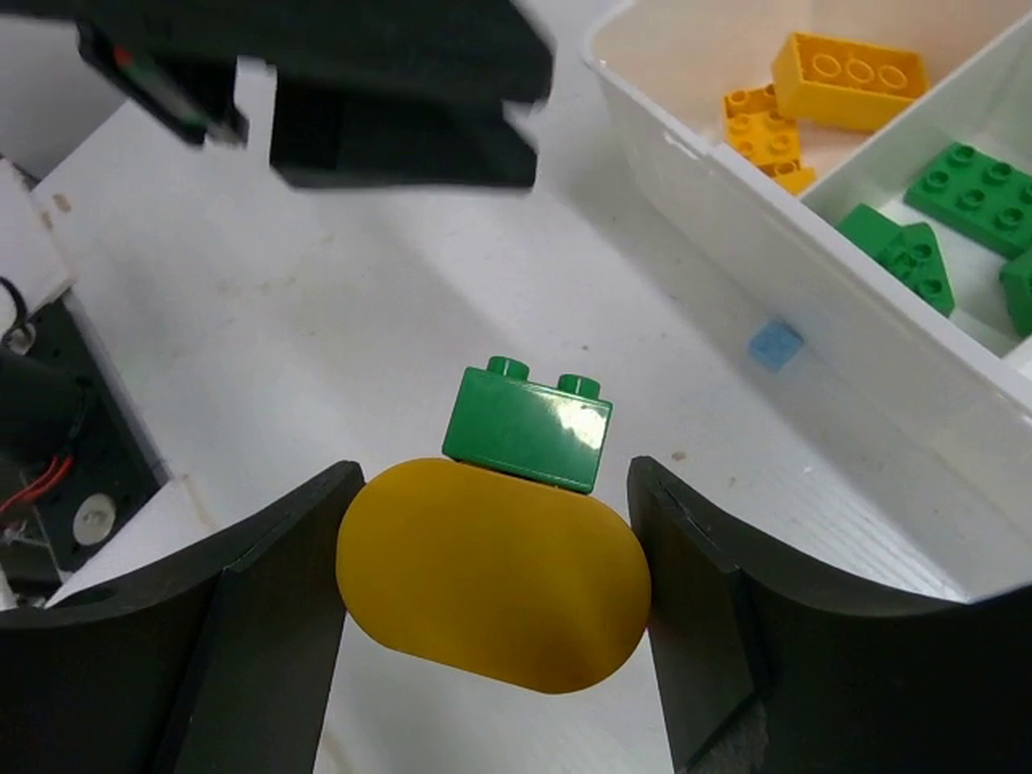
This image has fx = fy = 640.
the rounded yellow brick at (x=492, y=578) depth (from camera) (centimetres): 12.3
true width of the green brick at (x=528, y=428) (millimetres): 19
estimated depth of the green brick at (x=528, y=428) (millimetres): 128
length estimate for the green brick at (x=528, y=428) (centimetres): 3.1
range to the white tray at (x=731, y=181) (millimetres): 220
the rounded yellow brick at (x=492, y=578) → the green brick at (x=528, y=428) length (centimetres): 3.0
